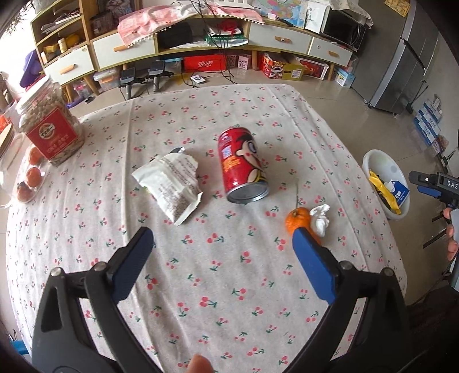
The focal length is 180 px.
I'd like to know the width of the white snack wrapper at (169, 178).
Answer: About 7.1 centimetres across.
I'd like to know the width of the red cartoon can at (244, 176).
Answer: About 4.4 centimetres across.
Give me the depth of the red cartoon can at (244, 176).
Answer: 18.4 centimetres, roughly.
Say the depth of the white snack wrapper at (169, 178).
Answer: I'd say 21.0 centimetres.
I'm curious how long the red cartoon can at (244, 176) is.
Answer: That's around 9.6 centimetres.
